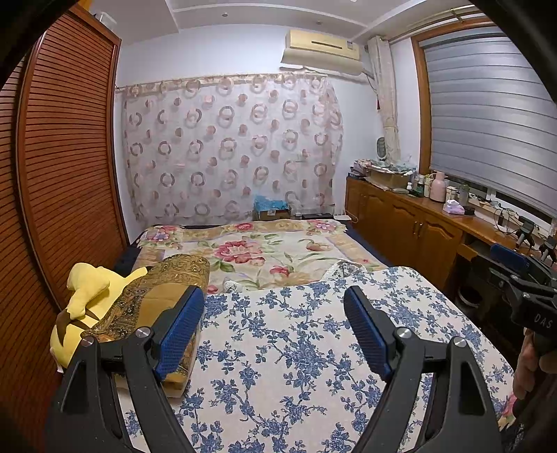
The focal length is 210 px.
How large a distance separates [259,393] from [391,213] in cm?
175.3

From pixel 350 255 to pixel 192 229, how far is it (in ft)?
3.443

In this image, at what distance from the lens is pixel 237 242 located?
1283mm

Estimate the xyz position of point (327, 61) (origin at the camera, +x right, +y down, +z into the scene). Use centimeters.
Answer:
(53.5, -170.2, 155.0)

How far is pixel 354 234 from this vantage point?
55.60 inches

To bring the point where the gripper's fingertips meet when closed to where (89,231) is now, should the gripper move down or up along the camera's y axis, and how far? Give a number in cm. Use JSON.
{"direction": "up", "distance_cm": 5.2}

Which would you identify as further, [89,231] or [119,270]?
[119,270]

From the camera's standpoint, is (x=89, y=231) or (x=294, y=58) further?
(x=294, y=58)

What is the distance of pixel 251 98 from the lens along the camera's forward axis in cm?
175.1

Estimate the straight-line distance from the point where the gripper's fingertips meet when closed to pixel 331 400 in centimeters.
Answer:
21.9

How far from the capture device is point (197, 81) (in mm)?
1552

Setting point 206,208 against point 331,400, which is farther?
point 206,208

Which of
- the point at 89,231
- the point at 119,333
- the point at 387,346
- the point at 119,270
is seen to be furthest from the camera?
the point at 119,270

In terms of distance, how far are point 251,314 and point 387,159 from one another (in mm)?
2139

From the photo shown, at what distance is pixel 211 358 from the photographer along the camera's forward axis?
0.285 metres

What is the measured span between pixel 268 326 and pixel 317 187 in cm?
201.6

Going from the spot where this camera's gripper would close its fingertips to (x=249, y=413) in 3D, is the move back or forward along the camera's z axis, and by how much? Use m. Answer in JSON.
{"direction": "forward", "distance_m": 0.073}

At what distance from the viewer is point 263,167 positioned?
204.6 cm

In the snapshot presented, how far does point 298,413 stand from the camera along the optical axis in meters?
0.203

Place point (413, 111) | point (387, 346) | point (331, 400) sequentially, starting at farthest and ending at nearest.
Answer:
point (413, 111) > point (331, 400) > point (387, 346)

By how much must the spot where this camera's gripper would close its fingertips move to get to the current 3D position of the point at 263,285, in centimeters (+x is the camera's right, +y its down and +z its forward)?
(-3.9, 17.3, 74.5)

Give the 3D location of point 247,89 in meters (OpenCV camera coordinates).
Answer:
(-0.239, -1.381, 1.700)

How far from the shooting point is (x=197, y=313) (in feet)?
0.338

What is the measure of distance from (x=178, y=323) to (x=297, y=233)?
1324mm

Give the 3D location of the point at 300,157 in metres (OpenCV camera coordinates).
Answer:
(0.277, -0.780, 2.064)

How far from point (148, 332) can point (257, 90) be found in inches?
85.94

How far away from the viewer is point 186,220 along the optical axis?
2.076 m
